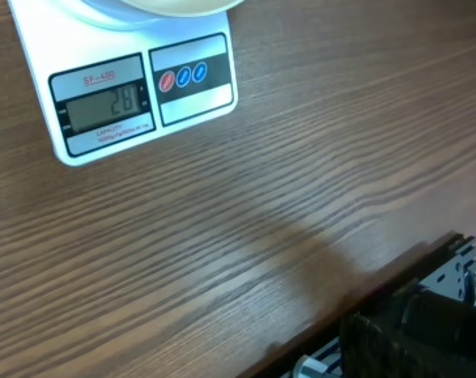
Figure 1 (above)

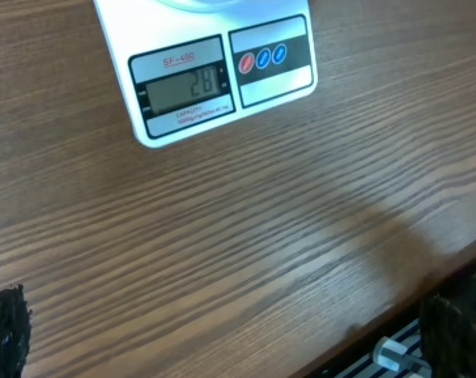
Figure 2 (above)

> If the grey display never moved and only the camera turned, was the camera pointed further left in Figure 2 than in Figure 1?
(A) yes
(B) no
A
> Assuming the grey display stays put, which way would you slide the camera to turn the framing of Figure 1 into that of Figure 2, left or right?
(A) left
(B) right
A
